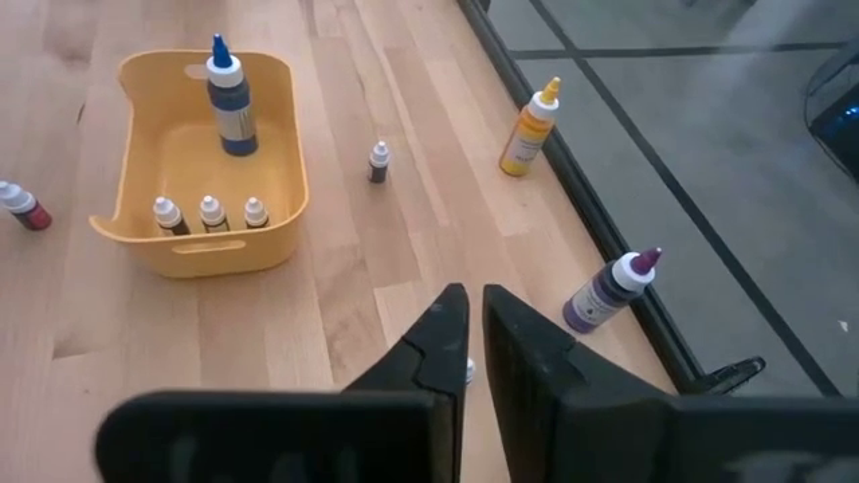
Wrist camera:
Q1. Would the jaws have to travel up or down in the wrist-cam image to be aimed directly at the taller blue-labelled bottle at [228, 82]?
A1. In the gripper's camera frame, the direction toward the taller blue-labelled bottle at [228, 82] is up.

Q2. Camera-to-white-capped bottle at [212, 215] range?
A2. The white-capped bottle at [212, 215] has a depth from the camera of 35.1 centimeters.

Q3. Fingertips to the purple bottle at [624, 277], what's the distance?
A3. The purple bottle at [624, 277] lies roughly 26.1 centimeters from the fingertips.

Q4. Along the approach axis, how far is the taller blue-labelled bottle at [228, 82] ahead of the jaws?
A4. The approach-axis offset between the TCP and the taller blue-labelled bottle at [228, 82] is 29.4 centimeters.

Q5. Lateral shift needed to align the end effector with the taller blue-labelled bottle at [228, 82]?
A5. The left/right gap between the gripper fingers and the taller blue-labelled bottle at [228, 82] measures 17.9 centimeters to the left.

